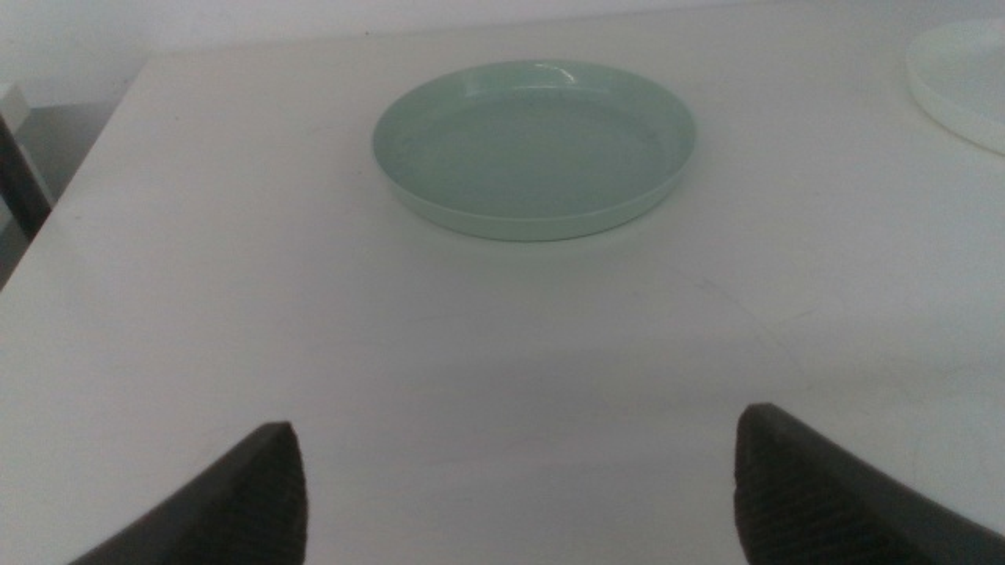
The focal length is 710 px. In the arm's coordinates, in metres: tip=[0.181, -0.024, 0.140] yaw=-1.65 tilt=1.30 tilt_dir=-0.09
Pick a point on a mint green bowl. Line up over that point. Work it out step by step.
Mint green bowl: pixel (536, 148)
Going straight down, the gripper lands: below the image
Offset right in the image ≈ 0.019 m
Offset up in the image ≈ 0.316 m
Image right, in the arm's axes = (cos(yaw), sin(yaw)) = (cos(-1.65), sin(-1.65)) = (-0.079, -0.997)
Image up, in the arm's axes = (-sin(yaw), cos(yaw)) = (0.997, -0.079)
Move = offset right × image right + offset up × image up = 0.019 × (-0.079, -0.997) + 0.316 × (0.997, -0.079) = (0.314, -0.044) m
Goal = tip + move = (0.181, -0.024) + (0.314, -0.044) = (0.495, -0.068) m
Distance to move = √(0.314² + (-0.044)²) = 0.317 m
Lined up already (within 0.02 m)? 0.317 ≥ 0.02, so no
